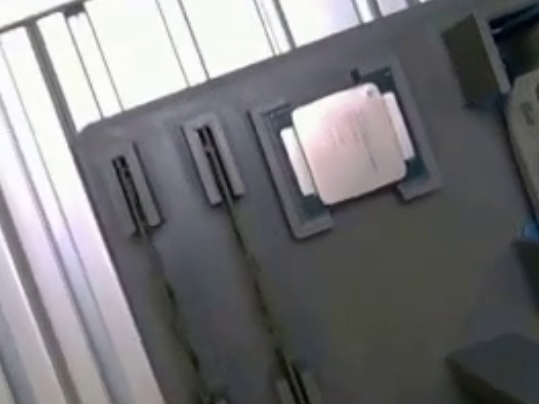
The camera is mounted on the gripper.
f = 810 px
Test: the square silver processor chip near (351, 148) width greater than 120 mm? no
